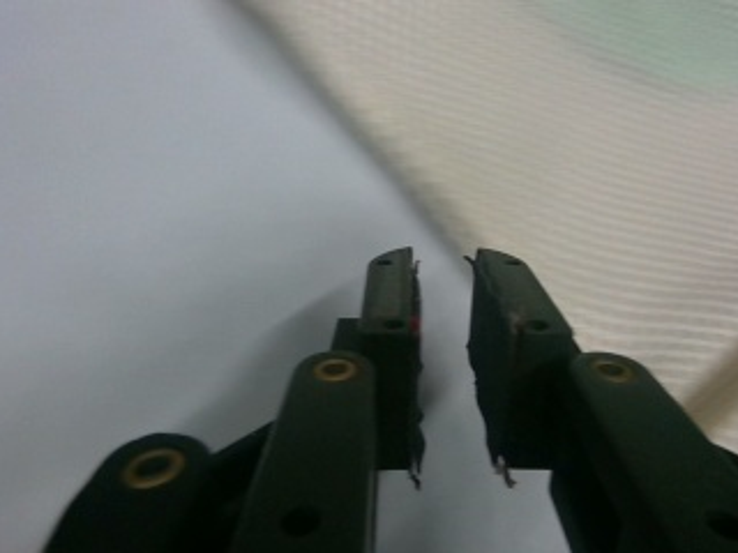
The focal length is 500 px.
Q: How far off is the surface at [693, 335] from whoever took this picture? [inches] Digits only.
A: 4.9
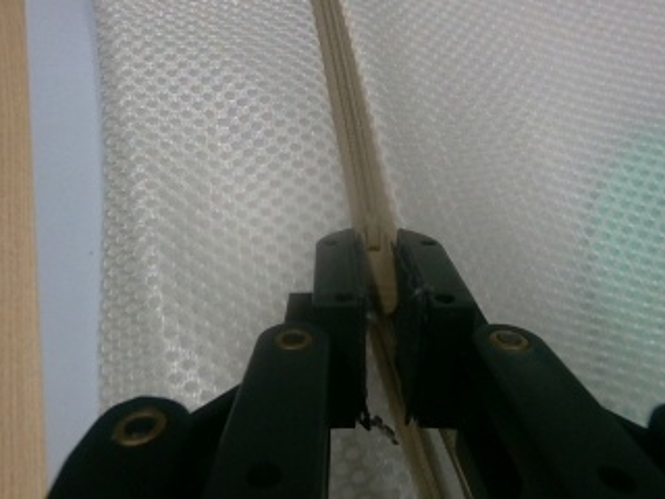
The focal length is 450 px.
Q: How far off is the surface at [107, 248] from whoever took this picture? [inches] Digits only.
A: 4.9
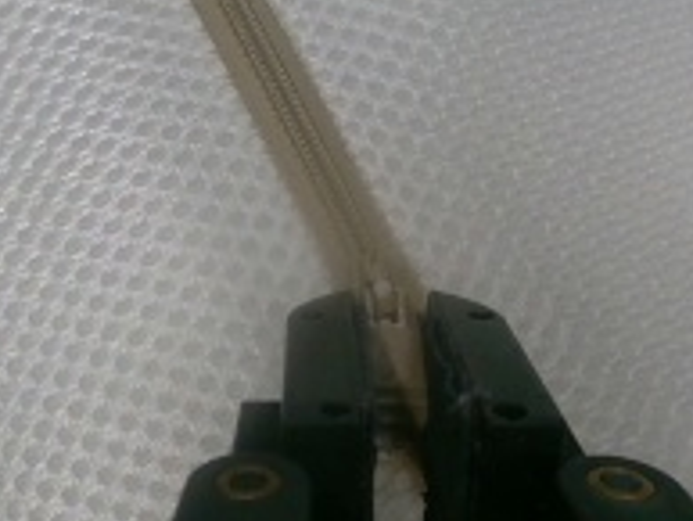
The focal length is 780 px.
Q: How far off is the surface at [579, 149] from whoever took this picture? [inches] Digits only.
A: 6.0
